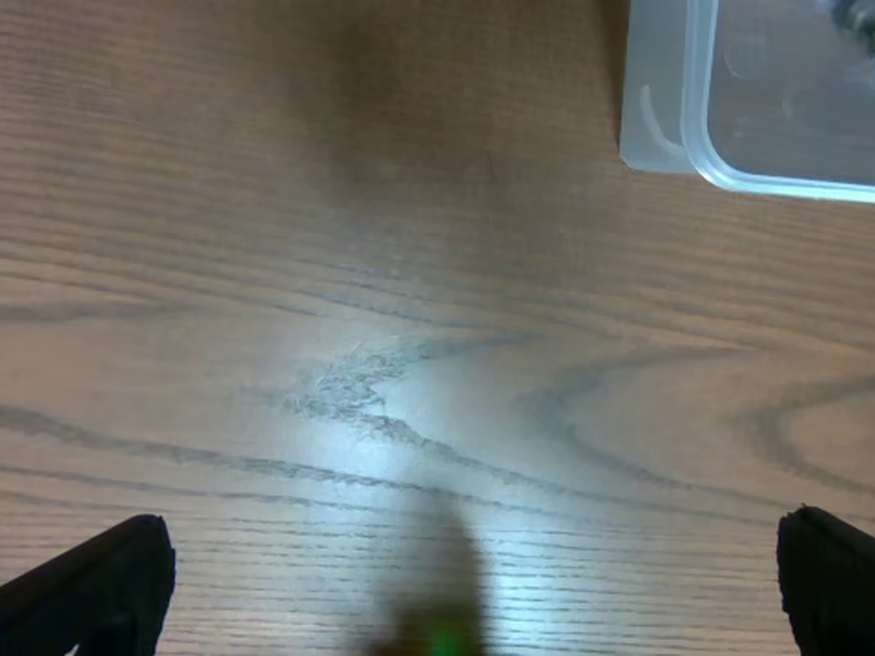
Give the horizontal offset in the image from the fingertips to the container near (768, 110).
(A) left by 122mm
(B) right by 122mm
(B) right by 122mm
Tell me the along-axis distance from the gripper's tips to the container.
(A) 209mm
(B) 317mm
(A) 209mm
